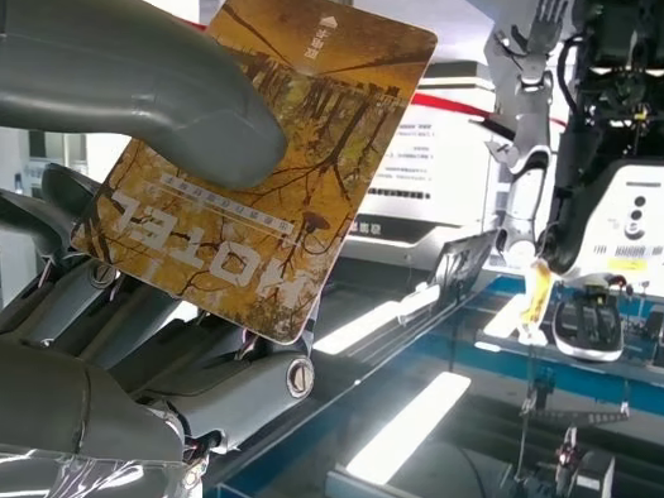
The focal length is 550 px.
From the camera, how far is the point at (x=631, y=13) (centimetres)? 173.1 cm
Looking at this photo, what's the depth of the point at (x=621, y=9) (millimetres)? 1728 mm
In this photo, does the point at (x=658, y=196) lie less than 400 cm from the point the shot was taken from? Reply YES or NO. YES
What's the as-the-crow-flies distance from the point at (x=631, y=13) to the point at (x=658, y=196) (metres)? 0.548 m
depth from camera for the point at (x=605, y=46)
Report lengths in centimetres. 174.3 cm
